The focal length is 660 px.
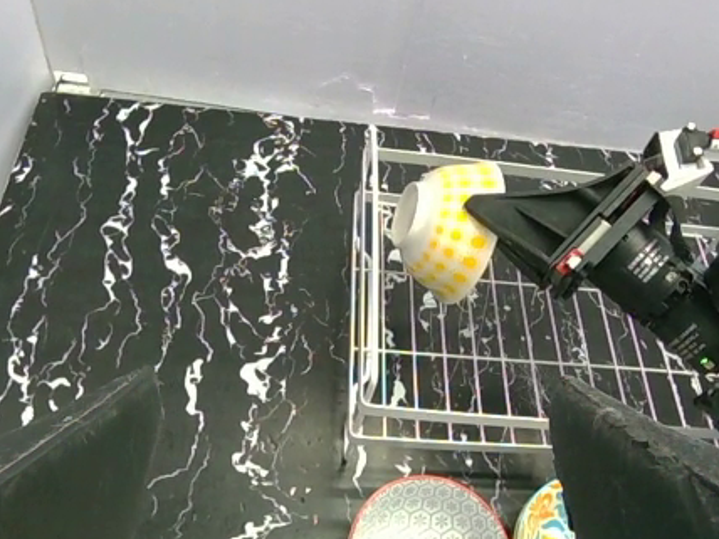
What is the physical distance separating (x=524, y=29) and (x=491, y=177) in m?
0.30

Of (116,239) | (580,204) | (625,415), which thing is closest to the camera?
(625,415)

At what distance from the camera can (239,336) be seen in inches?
23.20

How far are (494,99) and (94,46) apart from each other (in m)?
0.46

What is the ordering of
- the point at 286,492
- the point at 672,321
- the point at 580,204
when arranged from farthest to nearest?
1. the point at 286,492
2. the point at 580,204
3. the point at 672,321

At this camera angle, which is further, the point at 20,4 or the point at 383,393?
the point at 20,4

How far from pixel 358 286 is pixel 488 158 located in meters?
0.26

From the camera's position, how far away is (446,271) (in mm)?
500

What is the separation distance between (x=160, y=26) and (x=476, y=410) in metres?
0.52

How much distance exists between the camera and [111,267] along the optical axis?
613 millimetres

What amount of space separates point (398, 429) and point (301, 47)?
433mm

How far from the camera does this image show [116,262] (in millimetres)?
617

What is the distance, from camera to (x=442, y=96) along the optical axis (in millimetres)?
788

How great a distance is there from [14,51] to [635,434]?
735 mm

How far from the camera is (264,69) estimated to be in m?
0.76

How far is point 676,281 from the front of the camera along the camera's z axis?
0.43 meters

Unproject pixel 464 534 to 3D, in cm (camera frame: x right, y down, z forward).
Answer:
(7.8, 19.6, 47.6)

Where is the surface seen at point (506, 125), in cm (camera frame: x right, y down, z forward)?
(18.1, -17.7, 81.9)

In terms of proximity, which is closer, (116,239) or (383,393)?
(383,393)

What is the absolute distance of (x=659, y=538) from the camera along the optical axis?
0.09 m

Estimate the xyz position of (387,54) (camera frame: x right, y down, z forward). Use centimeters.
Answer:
(3.1, -23.9, 74.5)

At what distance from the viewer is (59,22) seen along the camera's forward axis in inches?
28.15

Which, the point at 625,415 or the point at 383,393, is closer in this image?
the point at 625,415
